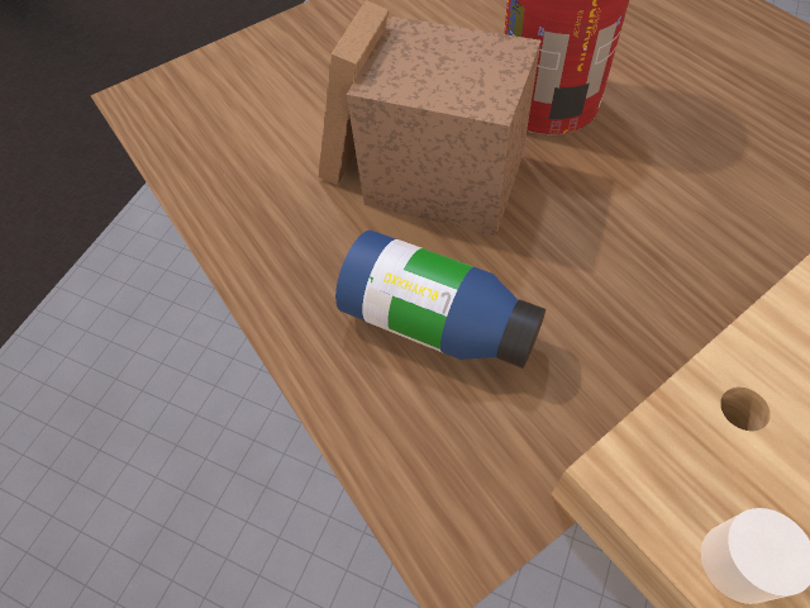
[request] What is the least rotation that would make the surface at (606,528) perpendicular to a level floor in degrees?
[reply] About 0°
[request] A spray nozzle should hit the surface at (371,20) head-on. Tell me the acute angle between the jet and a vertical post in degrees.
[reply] About 16°
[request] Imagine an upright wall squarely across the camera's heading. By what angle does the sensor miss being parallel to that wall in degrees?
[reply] About 58°
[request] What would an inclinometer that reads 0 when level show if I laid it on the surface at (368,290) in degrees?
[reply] About 47°
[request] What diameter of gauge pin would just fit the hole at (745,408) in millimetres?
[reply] About 19mm
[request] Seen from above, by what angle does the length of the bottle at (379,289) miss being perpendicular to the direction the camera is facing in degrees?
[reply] About 26°
